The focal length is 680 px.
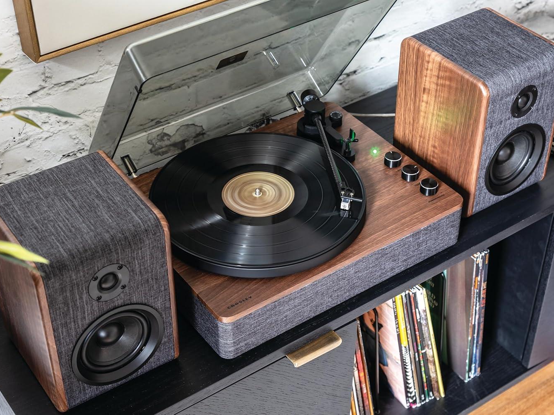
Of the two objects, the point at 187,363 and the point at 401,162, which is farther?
the point at 401,162

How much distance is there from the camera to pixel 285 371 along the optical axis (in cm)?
108

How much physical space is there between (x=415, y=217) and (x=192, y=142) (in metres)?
0.48

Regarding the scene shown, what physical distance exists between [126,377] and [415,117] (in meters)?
0.67

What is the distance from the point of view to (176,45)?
97 cm

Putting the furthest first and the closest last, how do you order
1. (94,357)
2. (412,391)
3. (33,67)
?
(412,391) > (33,67) > (94,357)

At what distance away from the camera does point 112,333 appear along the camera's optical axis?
944mm

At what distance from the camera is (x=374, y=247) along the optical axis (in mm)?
1065

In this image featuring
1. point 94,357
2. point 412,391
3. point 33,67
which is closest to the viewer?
point 94,357

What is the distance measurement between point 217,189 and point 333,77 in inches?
15.9

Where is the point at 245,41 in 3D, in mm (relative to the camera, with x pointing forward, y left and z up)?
(1002, 46, 245)

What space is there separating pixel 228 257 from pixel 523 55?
23.2 inches

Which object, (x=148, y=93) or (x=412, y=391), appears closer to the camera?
(x=148, y=93)

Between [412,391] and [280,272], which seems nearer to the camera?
[280,272]

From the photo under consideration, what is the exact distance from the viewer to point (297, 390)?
1138mm

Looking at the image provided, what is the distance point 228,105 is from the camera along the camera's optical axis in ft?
4.15

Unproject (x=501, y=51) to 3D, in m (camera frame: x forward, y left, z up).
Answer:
(1.13, -0.38, 0.26)

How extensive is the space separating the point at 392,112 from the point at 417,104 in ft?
1.17

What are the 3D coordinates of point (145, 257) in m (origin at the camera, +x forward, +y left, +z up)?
(0.86, 0.17, -0.06)

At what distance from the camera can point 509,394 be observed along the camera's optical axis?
164 cm

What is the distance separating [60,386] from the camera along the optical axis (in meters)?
0.90

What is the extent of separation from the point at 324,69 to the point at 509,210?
448mm

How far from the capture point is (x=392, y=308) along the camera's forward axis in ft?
4.28
